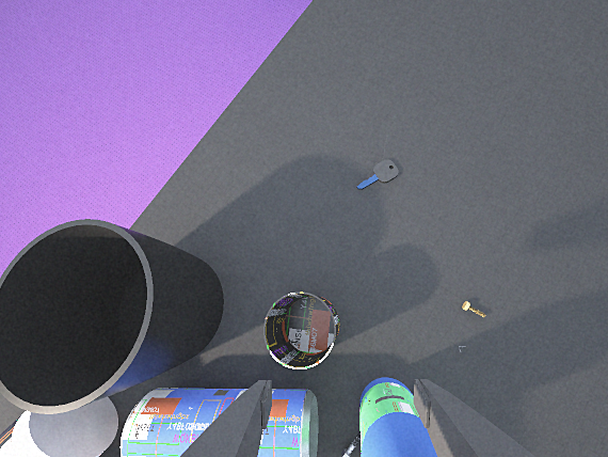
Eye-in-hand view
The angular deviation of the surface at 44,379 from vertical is 1 degree.
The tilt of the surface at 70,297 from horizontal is 87 degrees.
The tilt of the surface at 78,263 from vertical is 2 degrees.
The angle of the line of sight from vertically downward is 19 degrees.
